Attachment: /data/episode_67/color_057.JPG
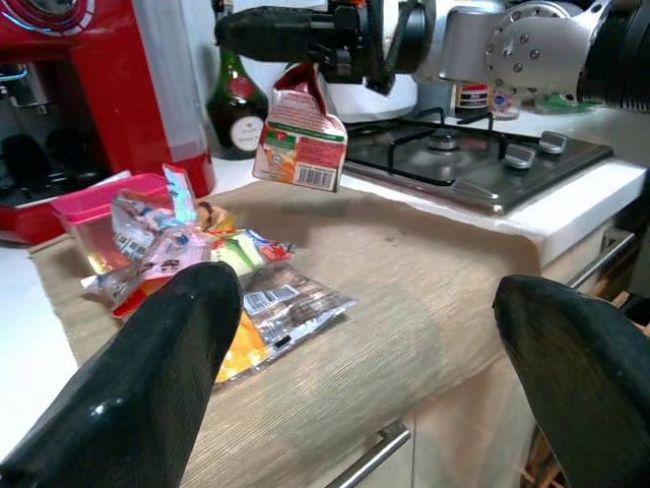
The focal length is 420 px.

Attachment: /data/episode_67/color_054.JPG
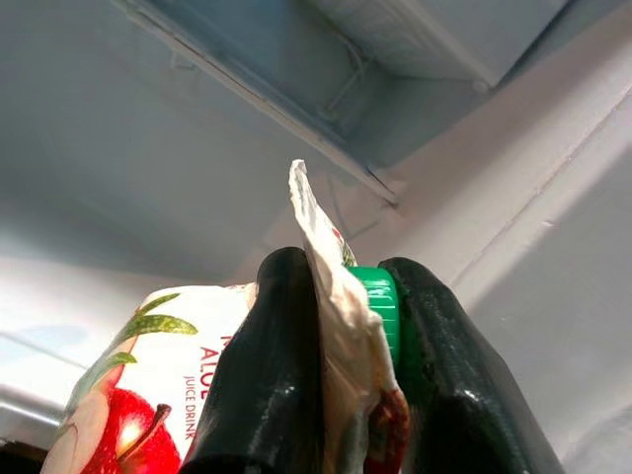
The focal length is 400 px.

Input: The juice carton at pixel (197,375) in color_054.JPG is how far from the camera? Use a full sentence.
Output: The distance between the lens and the juice carton at pixel (197,375) in color_054.JPG is 10.5 centimetres.
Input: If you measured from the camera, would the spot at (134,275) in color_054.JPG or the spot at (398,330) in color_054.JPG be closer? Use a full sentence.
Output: Looking at the spot at (134,275) in color_054.JPG and the spot at (398,330) in color_054.JPG, the camera sits closer to the spot at (398,330) in color_054.JPG.
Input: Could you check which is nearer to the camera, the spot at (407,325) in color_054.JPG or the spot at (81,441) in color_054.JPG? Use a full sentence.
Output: Of the spot at (407,325) in color_054.JPG and the spot at (81,441) in color_054.JPG, nearest the camera position is the spot at (407,325) in color_054.JPG.
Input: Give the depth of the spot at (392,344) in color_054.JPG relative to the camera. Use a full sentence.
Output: Looking through the camera, the spot at (392,344) in color_054.JPG is about 7.2 centimetres away.
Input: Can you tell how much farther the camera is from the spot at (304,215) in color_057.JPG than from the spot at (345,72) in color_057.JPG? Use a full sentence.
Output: The depth offset of the spot at (304,215) in color_057.JPG relative to the spot at (345,72) in color_057.JPG is 15.3 centimetres.
